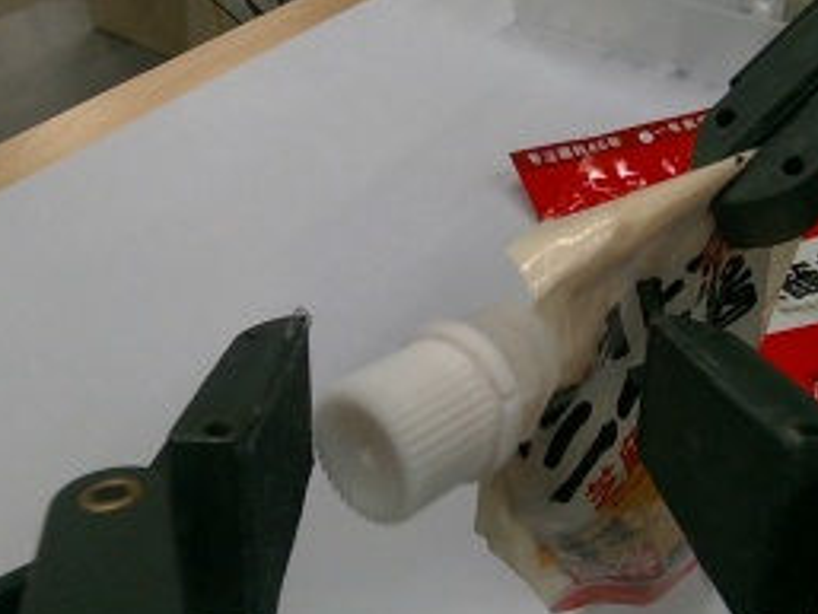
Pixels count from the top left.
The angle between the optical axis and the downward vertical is 45 degrees.
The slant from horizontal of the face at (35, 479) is 0 degrees.
